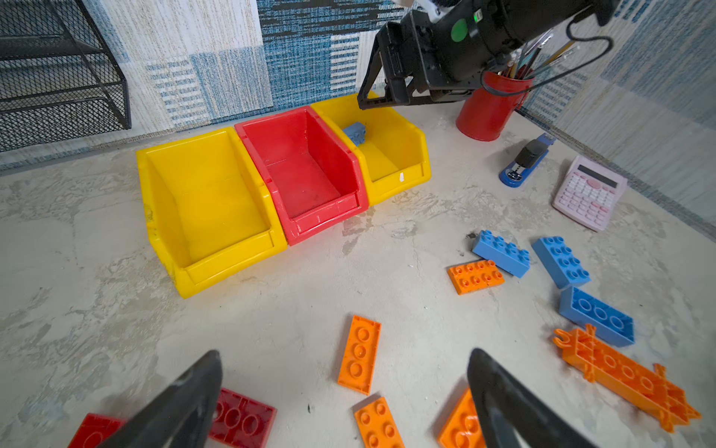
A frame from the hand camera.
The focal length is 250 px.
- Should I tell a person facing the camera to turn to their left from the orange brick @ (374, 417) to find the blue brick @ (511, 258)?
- yes
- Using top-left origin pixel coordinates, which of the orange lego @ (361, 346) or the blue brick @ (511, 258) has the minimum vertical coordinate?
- the blue brick
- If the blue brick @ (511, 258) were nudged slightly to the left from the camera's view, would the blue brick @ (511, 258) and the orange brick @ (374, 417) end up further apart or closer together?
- closer together
